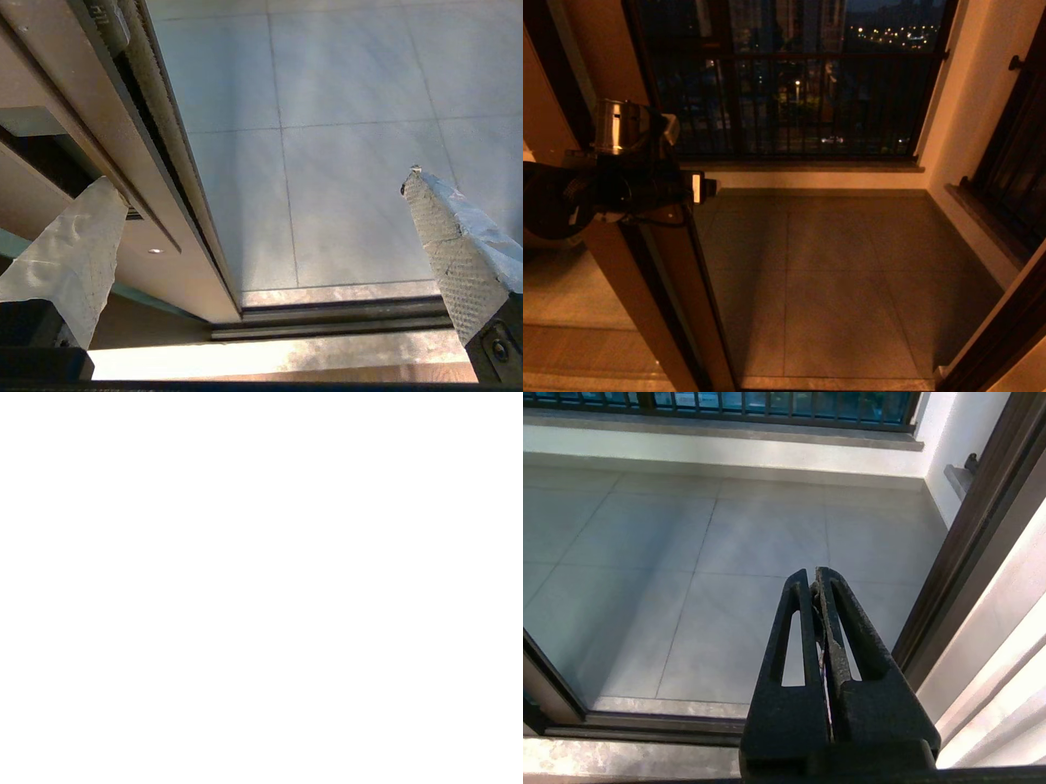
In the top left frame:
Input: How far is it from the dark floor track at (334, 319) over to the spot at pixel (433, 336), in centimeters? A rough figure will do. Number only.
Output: 28
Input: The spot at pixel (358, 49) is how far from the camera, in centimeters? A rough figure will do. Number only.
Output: 147
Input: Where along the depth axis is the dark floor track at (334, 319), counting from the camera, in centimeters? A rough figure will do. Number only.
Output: 108
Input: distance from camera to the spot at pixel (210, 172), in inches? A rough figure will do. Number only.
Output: 50
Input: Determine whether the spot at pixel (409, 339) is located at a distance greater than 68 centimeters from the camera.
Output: Yep
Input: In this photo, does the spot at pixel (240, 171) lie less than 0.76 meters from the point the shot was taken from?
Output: Nope
